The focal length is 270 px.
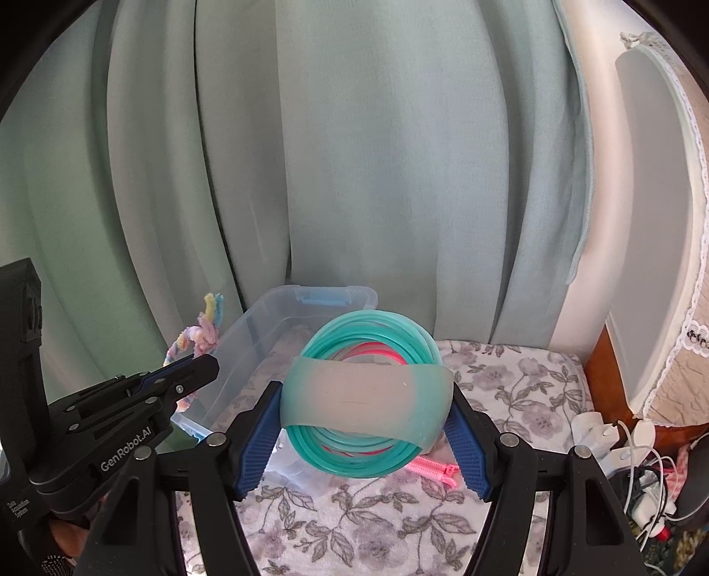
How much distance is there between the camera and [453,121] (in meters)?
0.25

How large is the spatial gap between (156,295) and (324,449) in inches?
15.11

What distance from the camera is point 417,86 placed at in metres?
0.25

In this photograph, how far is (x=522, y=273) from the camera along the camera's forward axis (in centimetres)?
34.7

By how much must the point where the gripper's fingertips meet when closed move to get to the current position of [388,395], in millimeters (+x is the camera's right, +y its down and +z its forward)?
(10, -7, -38)

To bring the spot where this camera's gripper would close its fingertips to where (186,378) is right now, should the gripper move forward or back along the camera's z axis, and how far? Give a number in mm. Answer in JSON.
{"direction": "forward", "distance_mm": 41}

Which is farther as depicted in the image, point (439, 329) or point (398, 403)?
point (439, 329)

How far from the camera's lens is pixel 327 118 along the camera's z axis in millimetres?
292

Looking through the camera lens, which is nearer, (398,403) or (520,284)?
(398,403)

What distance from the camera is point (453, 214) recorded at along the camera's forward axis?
32.4cm

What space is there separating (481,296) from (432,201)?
164 mm

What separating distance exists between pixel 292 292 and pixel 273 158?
23.4 cm

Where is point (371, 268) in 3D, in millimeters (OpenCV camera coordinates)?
(23, -71, 443)

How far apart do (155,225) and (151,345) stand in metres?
0.20

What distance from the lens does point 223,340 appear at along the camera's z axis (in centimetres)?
37.2

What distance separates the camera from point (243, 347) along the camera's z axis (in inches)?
16.54

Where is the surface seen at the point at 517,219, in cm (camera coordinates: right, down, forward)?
(22.1, -12.7, 31.3)

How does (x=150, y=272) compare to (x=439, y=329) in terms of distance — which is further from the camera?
(x=439, y=329)

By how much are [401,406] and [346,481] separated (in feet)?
0.95

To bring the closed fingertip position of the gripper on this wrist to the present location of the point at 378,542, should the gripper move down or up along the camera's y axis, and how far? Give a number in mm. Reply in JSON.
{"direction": "down", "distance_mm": 231}

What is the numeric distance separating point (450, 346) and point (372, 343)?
401 mm

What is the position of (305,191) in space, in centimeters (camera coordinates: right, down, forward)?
(-7.7, -17.8, 37.0)

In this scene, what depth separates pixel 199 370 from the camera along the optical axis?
181 mm

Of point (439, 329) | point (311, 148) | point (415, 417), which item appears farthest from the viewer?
point (439, 329)

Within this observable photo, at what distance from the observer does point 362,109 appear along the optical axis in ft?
0.92

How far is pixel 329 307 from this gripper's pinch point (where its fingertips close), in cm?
33.6

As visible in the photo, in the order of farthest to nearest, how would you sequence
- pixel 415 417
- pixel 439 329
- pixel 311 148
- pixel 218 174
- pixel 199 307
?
pixel 439 329 > pixel 199 307 > pixel 218 174 > pixel 311 148 > pixel 415 417
